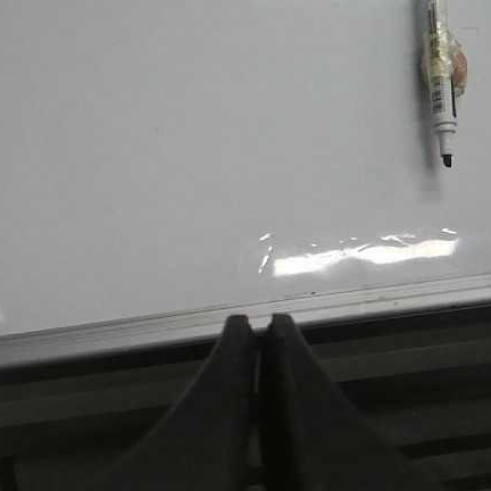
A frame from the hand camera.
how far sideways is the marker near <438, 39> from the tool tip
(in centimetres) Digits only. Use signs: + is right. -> +11.7
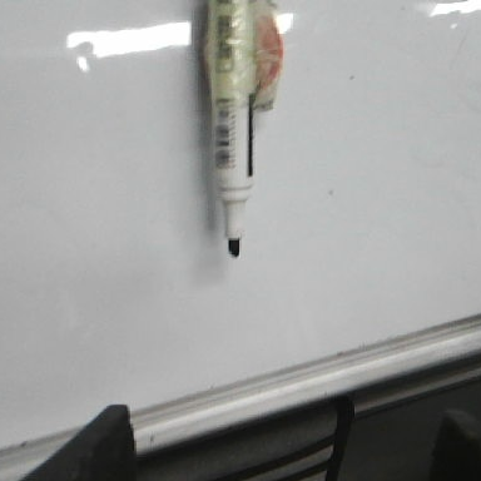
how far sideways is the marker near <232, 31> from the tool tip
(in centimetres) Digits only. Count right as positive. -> -1.6
